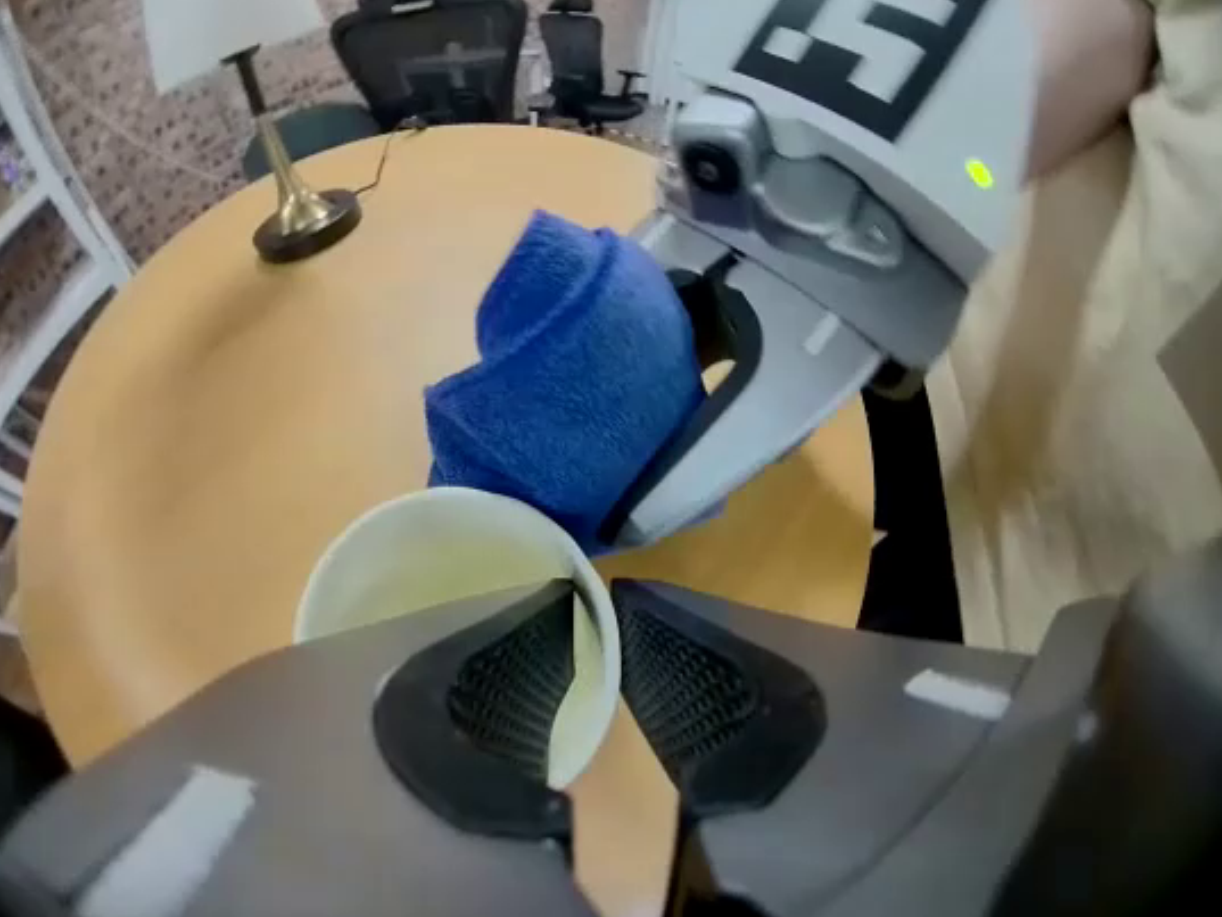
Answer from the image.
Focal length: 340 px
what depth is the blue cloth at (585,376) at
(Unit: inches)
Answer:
It's roughly 3.3 in from the lens.
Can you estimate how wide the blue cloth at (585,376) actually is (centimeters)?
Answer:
Probably around 5.9 cm.
